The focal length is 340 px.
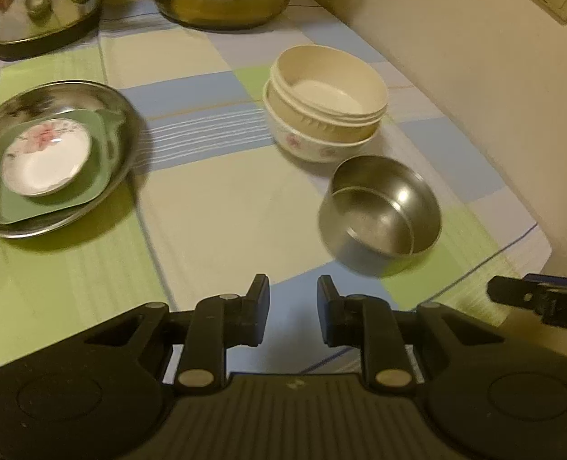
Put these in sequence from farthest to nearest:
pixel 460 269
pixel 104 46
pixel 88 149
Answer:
pixel 104 46 → pixel 460 269 → pixel 88 149

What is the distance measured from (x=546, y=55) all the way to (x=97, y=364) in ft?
1.70

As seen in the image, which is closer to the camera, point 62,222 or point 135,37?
point 62,222

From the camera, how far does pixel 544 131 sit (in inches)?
13.60

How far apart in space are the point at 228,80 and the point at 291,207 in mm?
210

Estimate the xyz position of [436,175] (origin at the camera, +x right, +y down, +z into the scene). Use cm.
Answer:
(19.5, -6.6, 39.4)

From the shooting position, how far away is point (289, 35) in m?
0.51

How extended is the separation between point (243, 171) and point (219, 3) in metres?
0.29

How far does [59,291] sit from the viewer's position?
0.764 feet

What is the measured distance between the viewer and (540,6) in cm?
26.7

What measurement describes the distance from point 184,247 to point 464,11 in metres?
0.50

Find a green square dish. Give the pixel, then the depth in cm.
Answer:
(101,154), 30.4 cm

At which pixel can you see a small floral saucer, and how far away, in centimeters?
(46, 156), 28.7 centimeters

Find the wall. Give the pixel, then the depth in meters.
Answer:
(530,95), 0.344 meters

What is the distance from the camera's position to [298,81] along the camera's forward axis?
35.0 centimetres

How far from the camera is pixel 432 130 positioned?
44.6 cm

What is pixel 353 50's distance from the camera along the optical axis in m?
0.52

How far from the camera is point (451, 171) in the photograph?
1.334 feet

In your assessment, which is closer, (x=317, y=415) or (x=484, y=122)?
(x=317, y=415)

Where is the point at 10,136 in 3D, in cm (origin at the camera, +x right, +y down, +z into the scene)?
(-30.2, -9.3, 26.8)

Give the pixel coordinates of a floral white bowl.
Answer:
[313,147]
